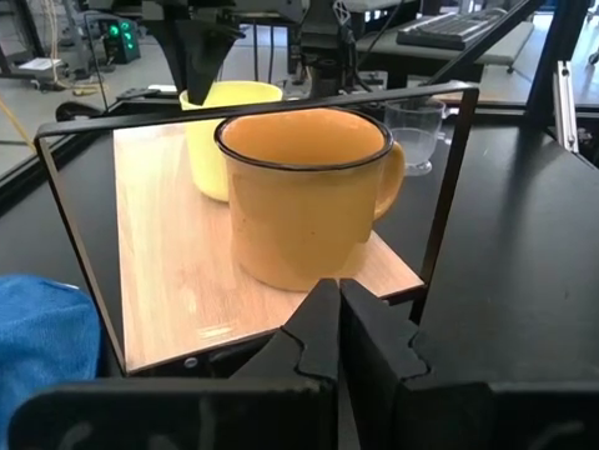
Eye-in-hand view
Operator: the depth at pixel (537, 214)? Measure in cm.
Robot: 45.0 cm.
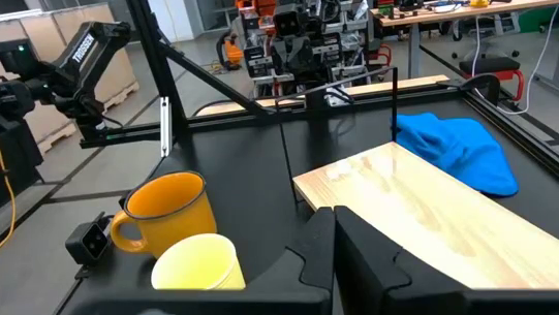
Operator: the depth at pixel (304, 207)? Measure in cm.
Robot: 53.9 cm.
